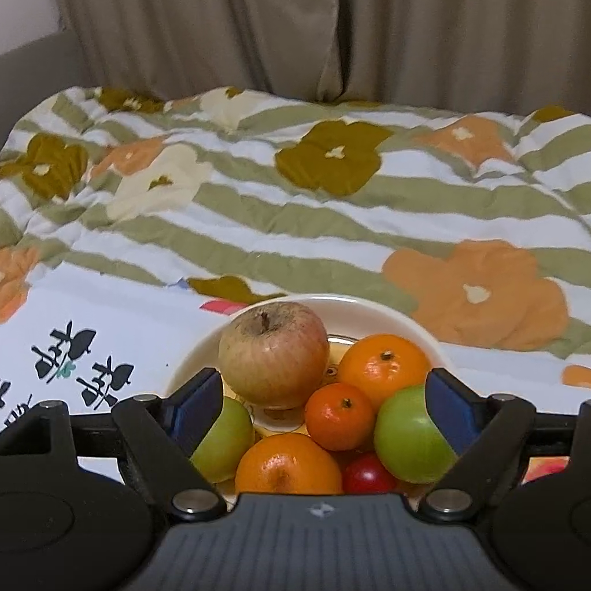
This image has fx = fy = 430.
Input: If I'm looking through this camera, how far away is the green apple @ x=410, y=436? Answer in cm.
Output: about 20.5 cm
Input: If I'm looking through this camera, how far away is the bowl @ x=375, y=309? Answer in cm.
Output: about 31.5 cm
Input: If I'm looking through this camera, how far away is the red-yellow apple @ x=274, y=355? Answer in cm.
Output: about 25.5 cm
